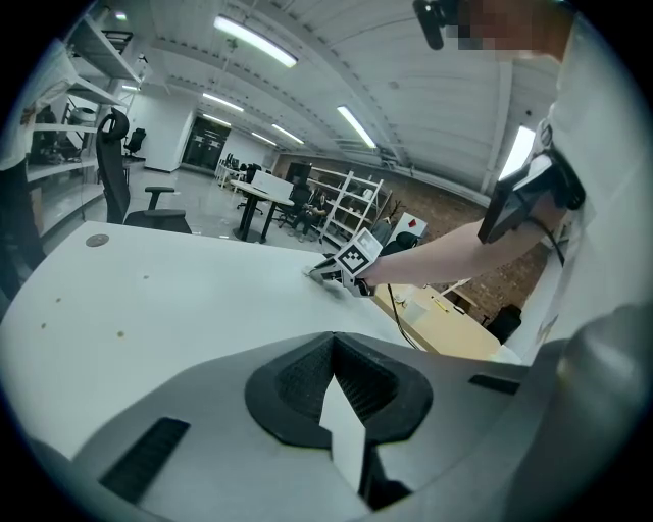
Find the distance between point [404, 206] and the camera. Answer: 3.48 metres
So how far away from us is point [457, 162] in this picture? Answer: 2.17 metres
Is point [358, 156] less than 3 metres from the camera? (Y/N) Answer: N
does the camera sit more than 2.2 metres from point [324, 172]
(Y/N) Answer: Y
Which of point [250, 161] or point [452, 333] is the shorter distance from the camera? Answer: Point [452, 333]
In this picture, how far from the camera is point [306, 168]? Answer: 3.87 metres
